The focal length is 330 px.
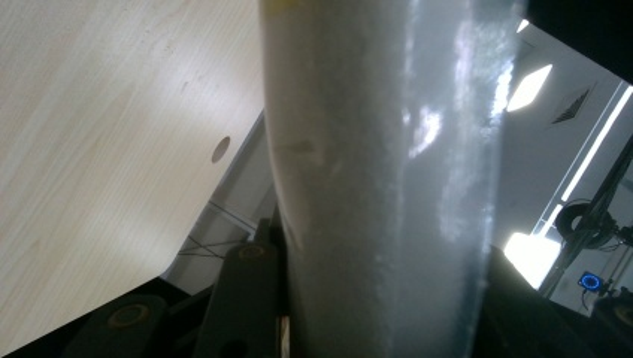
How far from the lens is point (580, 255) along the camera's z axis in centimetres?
123.3

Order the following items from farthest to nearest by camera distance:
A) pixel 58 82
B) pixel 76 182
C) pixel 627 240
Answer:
pixel 627 240, pixel 76 182, pixel 58 82

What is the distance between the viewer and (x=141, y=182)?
0.323 m

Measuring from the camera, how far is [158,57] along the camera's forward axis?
0.255 metres

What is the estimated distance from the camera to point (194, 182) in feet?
1.434

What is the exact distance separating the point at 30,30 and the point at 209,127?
22.4 centimetres

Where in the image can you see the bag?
(381, 149)

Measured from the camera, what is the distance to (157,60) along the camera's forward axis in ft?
0.837

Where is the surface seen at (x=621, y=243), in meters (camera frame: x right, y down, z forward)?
(1.177, 0.251, 1.242)

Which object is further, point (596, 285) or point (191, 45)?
point (596, 285)

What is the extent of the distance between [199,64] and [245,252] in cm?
27.9

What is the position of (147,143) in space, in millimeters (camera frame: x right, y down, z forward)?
(-156, -32, 299)

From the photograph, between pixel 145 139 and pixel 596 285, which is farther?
pixel 596 285

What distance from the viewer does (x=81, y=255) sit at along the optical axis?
0.300 metres

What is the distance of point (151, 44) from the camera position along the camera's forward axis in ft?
0.792

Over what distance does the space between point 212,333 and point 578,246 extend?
62.45 inches

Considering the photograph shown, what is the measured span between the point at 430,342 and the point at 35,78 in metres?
0.232

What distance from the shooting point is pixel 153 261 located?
453 mm
